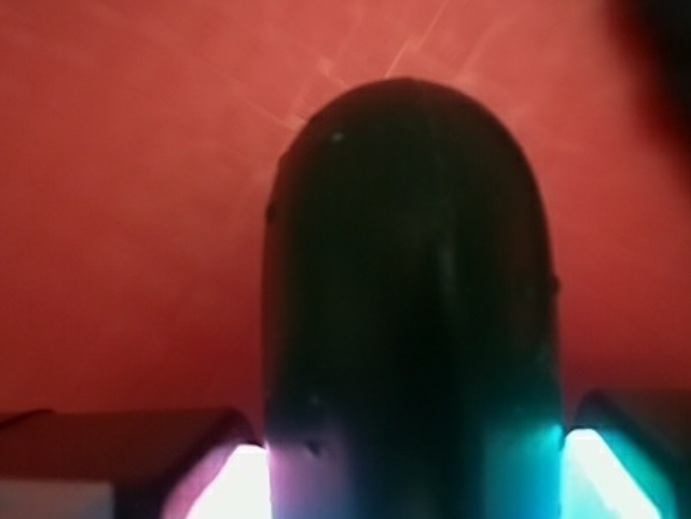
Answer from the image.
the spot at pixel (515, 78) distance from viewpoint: 91 millimetres
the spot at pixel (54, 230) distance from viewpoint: 101 millimetres
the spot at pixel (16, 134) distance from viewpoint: 99 millimetres
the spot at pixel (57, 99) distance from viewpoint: 97 millimetres
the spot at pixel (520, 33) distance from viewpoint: 90 millimetres
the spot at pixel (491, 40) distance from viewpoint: 90 millimetres
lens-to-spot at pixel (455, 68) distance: 92 millimetres
